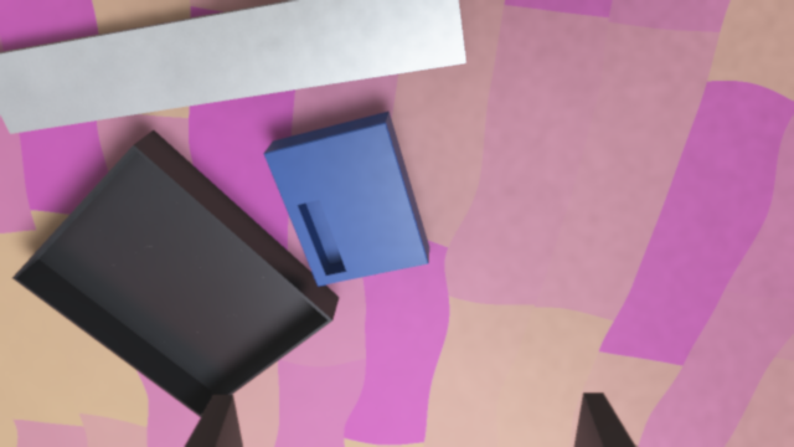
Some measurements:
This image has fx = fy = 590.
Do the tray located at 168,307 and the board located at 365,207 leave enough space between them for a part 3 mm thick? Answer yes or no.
Yes

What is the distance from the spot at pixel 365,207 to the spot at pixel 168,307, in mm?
133

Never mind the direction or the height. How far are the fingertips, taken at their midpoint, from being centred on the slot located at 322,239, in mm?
55

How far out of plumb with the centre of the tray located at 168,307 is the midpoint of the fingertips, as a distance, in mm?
140

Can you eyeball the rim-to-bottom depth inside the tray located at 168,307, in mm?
19

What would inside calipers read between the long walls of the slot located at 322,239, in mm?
11

